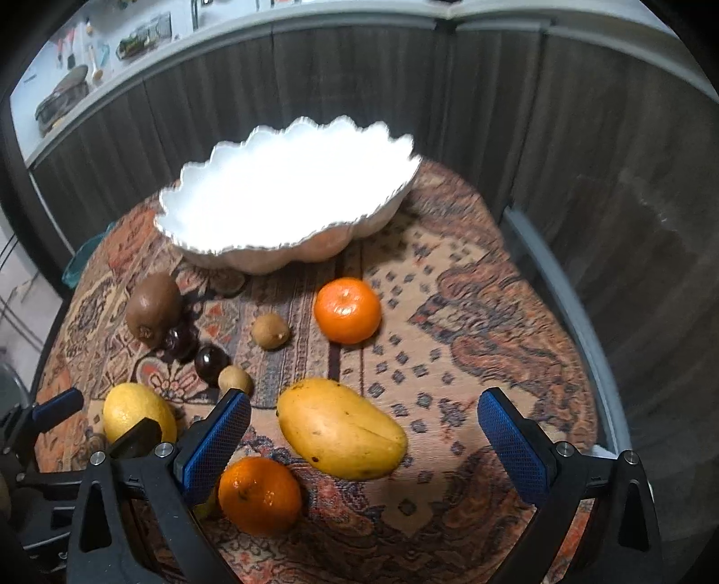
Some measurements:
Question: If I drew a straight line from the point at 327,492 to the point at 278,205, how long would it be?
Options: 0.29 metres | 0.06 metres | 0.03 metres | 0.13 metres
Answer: 0.29 metres

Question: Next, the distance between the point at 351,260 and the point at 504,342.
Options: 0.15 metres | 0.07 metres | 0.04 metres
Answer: 0.15 metres

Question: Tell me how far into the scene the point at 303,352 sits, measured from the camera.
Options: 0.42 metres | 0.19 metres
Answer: 0.19 metres

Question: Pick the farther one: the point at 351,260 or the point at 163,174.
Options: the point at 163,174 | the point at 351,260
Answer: the point at 163,174

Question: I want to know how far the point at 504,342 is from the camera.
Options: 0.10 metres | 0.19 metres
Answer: 0.19 metres

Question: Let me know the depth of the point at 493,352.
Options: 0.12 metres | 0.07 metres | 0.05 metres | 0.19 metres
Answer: 0.19 metres

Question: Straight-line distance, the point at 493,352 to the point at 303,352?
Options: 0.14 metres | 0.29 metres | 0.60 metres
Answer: 0.14 metres

